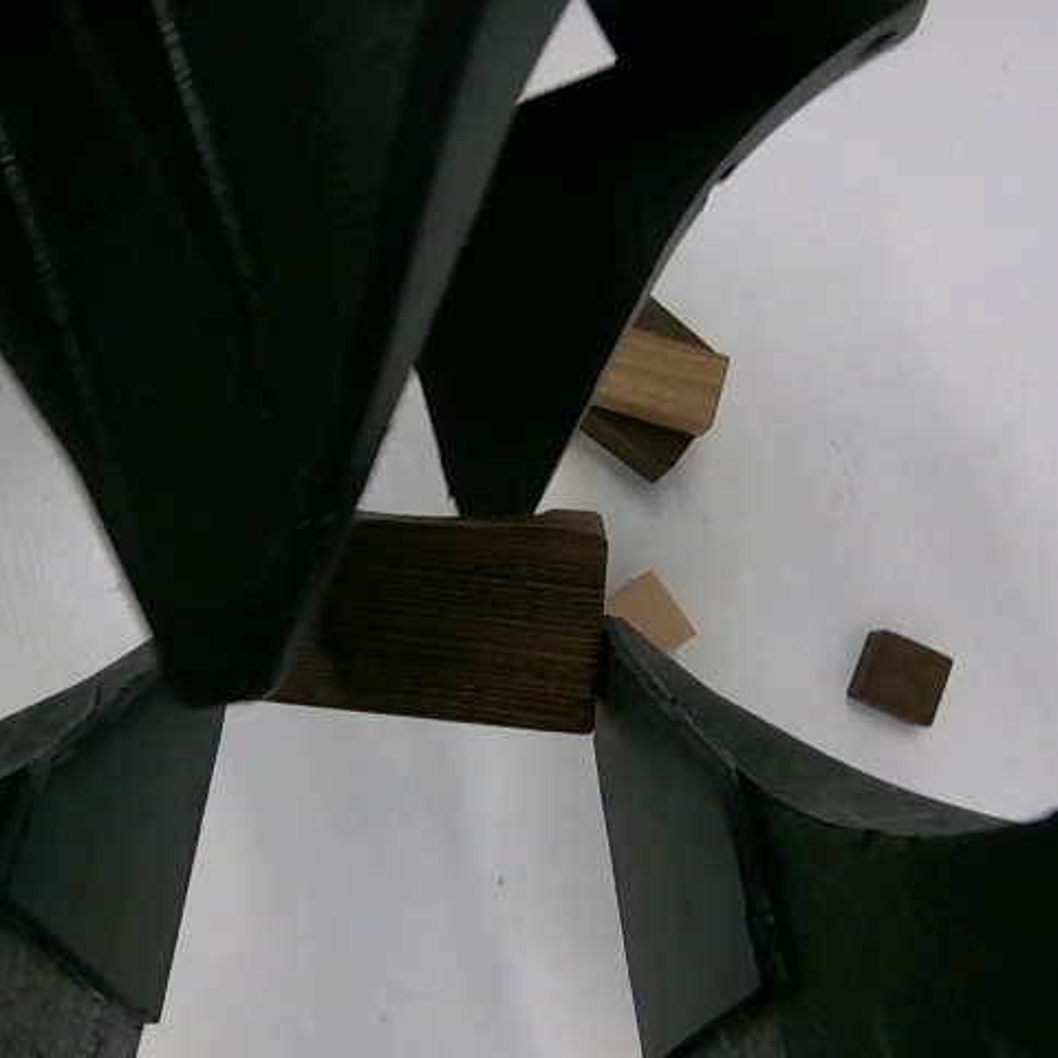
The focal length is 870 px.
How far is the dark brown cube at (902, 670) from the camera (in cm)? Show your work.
Real size ≈ 2.9 cm
Opposite edges: (888, 712), (913, 642)
Size in pixels = √((913 − 888)² + (712 − 642)²) = 74 px
Distance = focal length × real size ÷ size in pixels = 870 × 2.9 ÷ 74 = 34.1 cm
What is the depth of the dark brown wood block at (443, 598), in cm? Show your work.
Real size ≈ 3.1 cm
Opposite edges: (432, 718), (452, 518)
Size in pixels = √((452 − 432)² + (718 − 518)²) = 201 px
Distance = focal length × real size ÷ size in pixels = 870 × 3.1 ÷ 201 = 13.4 cm
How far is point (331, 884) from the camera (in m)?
0.340
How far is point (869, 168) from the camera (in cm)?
38.8
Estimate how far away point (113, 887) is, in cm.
9.7
